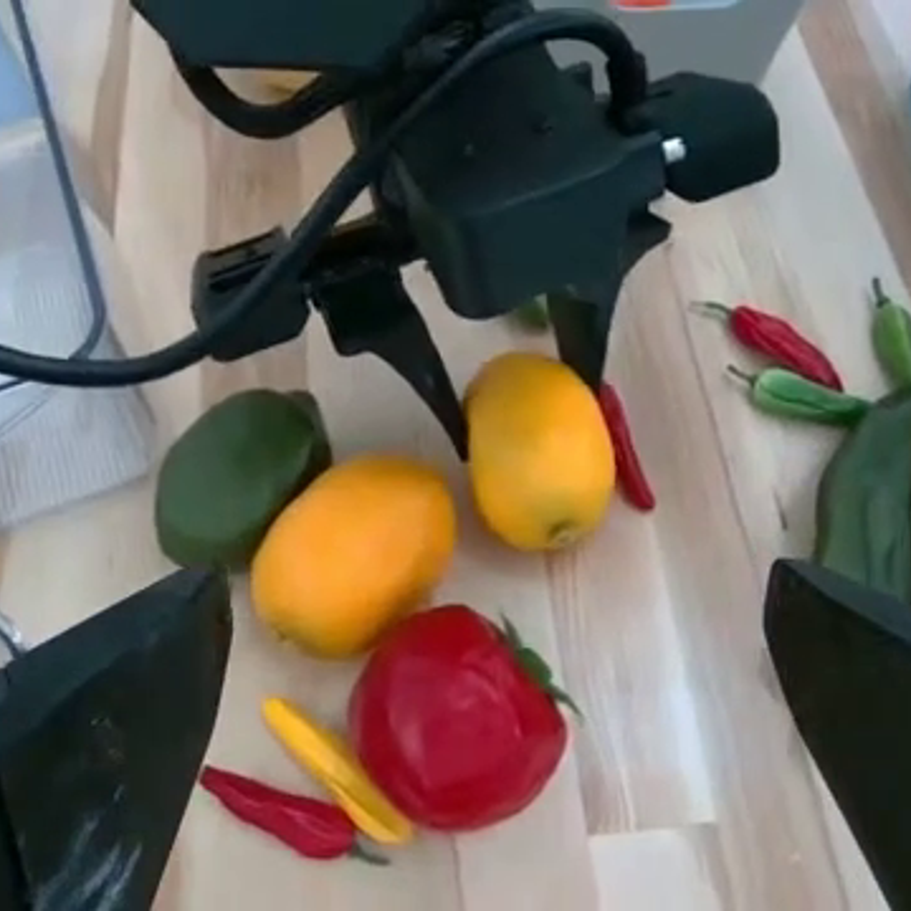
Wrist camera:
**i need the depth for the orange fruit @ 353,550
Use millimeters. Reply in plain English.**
The camera sees the orange fruit @ 353,550 at a depth of 268 mm.

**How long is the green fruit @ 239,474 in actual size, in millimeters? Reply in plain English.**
A ruler laid along the green fruit @ 239,474 would read about 76 mm.

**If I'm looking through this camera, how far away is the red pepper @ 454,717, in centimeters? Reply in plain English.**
Seen from the camera, the red pepper @ 454,717 lies at a depth of 23.4 cm.

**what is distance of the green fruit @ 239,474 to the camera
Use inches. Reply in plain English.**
From where the picture was taken, the green fruit @ 239,474 is about 11.4 in away.

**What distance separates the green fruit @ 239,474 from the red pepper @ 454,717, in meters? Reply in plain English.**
Measured in 3D, the distance from the green fruit @ 239,474 to the red pepper @ 454,717 is 0.114 m.

